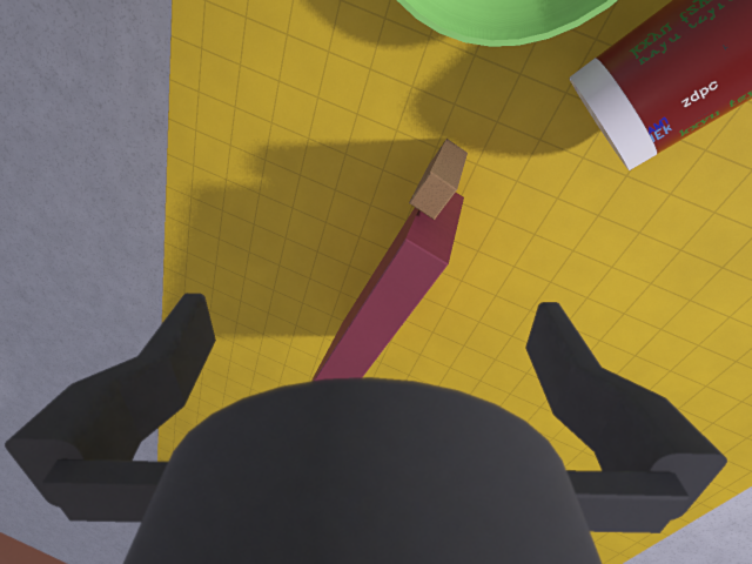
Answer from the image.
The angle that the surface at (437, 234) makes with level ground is 90 degrees.
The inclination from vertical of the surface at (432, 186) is 90 degrees.
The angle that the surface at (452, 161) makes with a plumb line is 0 degrees.
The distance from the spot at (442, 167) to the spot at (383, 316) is 10 centimetres.
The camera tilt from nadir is 35 degrees.
